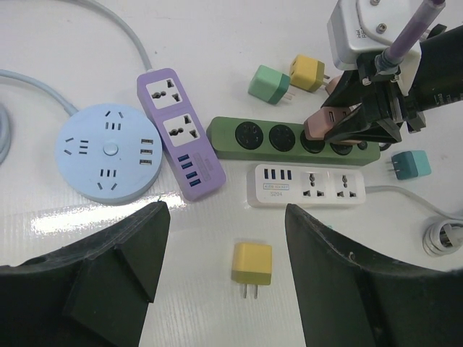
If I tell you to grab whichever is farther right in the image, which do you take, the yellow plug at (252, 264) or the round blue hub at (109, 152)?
the yellow plug
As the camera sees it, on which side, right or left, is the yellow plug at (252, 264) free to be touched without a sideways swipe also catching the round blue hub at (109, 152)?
right
